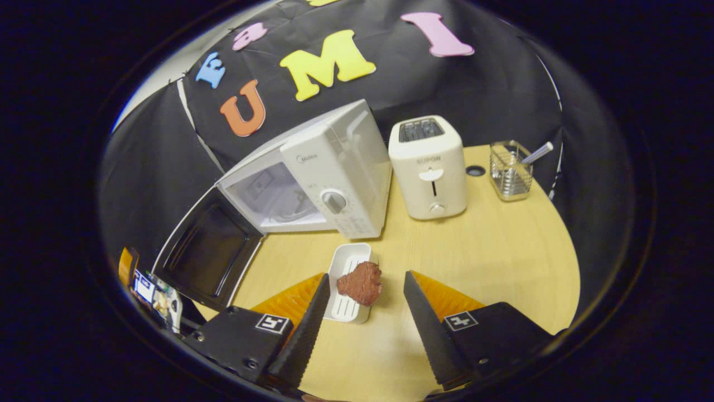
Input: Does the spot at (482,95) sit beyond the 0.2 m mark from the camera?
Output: yes
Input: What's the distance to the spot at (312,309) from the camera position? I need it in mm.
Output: 88 mm
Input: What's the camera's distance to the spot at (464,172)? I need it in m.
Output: 0.269 m
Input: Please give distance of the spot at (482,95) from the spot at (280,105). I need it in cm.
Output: 82.6 cm
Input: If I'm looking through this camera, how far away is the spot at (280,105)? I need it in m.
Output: 0.631 m
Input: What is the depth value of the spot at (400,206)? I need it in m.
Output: 0.420 m
